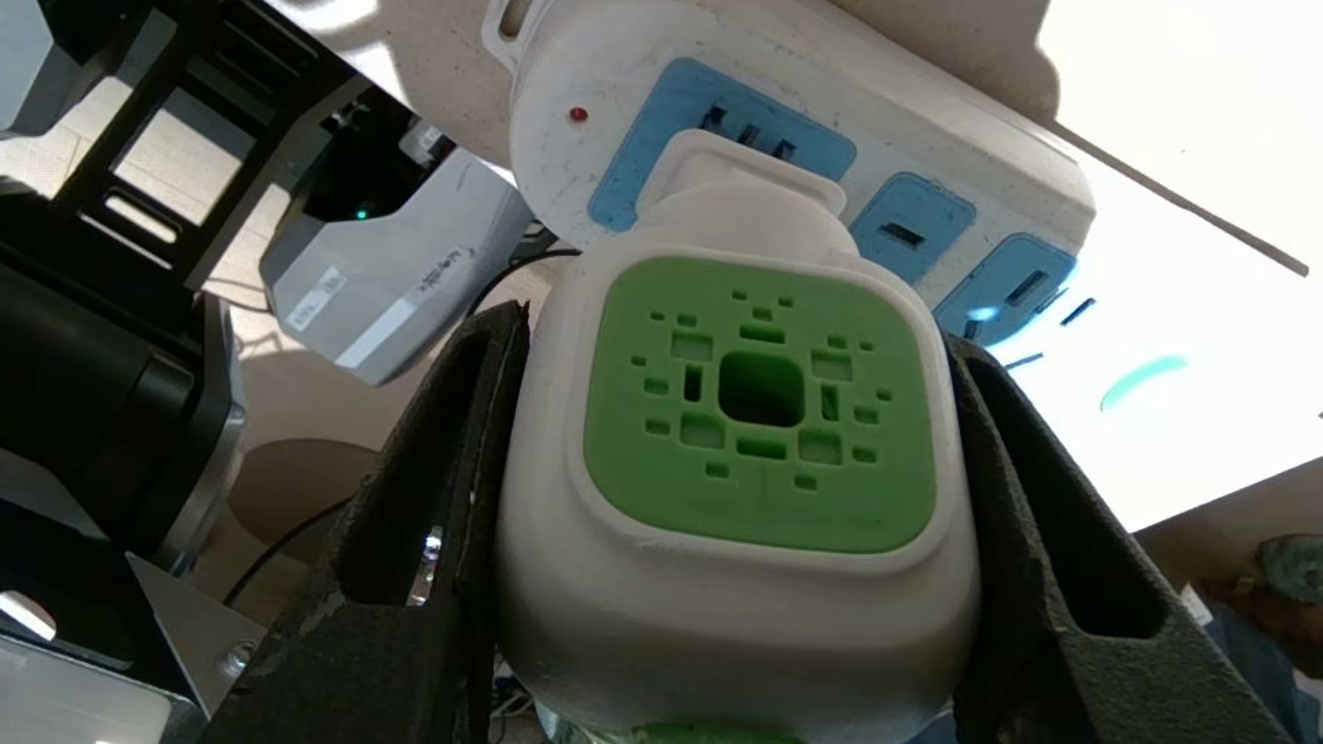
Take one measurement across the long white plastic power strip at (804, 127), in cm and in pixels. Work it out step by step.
Real span ≈ 11.7 cm
Endpoints: (497, 57), (1093, 194)
Apparent span = √((1093 - 497)² + (194 - 57)²) = 612 px
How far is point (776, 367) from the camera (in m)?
0.09
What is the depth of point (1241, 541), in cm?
140.0
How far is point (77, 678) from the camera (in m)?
0.27
